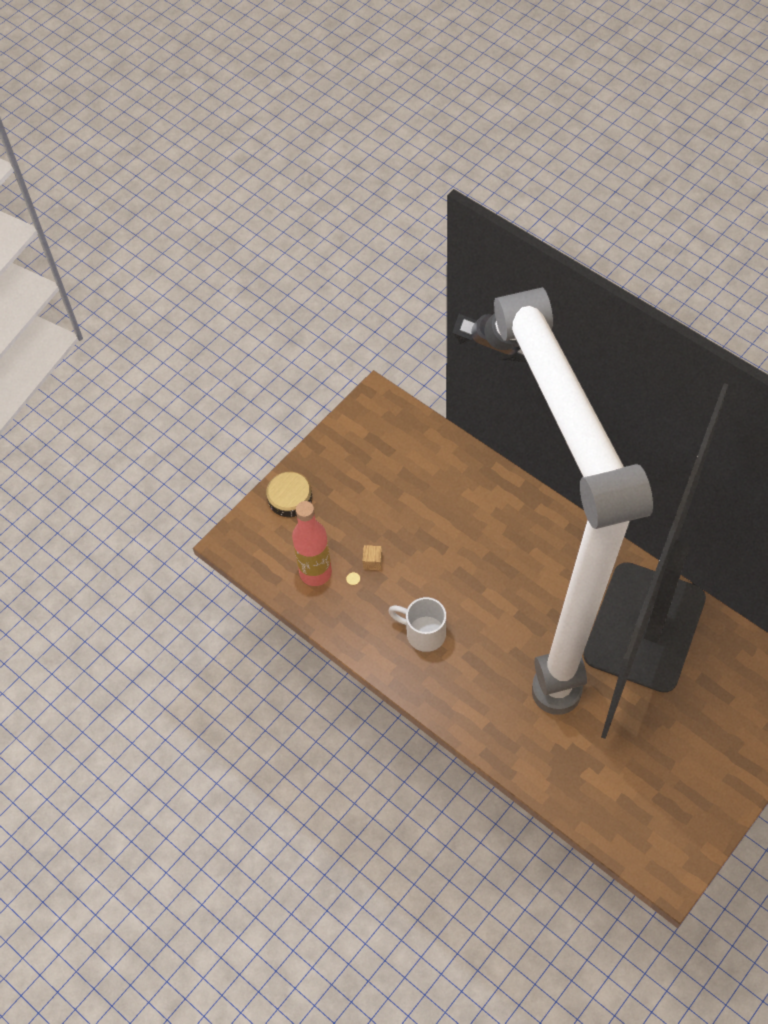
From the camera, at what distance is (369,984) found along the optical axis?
283.8 centimetres

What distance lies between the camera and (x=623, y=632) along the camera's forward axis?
241.0cm

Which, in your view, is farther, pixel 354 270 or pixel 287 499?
pixel 354 270

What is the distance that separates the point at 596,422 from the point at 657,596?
57.9 centimetres

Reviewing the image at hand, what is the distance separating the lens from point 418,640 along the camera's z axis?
7.815 feet

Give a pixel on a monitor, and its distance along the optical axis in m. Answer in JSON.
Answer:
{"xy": [627, 601], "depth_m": 2.440}

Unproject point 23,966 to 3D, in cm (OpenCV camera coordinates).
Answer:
(-76.3, 96.2, 288.2)

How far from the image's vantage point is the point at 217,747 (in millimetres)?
3110

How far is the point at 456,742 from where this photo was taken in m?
2.33

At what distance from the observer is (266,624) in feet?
10.70

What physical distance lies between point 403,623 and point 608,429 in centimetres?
66.2

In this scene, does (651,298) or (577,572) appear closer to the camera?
(577,572)

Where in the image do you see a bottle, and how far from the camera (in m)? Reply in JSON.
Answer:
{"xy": [311, 547], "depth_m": 2.366}

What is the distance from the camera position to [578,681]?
226.5cm

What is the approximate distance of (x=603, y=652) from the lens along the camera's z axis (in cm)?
239.2

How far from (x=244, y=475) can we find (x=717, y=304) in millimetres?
1361

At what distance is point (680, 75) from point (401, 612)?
2.45 meters

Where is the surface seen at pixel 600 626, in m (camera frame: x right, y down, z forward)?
(0.384, 0.203, 2.417)
